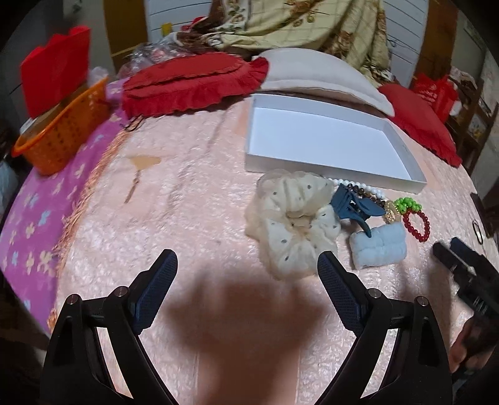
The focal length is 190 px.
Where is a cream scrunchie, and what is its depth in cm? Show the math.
Position in the image: (293, 221)
Edges: (245, 224), (341, 224)
Size in pixels = 341 − 245 = 96 px
Actual size ≈ 10.7 cm
Distance = focal length × actual size ÷ size in pixels = 190 × 10.7 ÷ 96 = 21.2 cm
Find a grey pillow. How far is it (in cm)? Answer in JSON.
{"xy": [324, 78], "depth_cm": 37.8}
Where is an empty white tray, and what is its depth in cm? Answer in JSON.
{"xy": [327, 168], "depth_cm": 24.4}
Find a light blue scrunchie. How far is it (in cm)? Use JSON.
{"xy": [378, 245], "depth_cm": 17.0}
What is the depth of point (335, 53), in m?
0.692
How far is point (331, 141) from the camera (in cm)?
31.9
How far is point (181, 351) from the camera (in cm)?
13.6
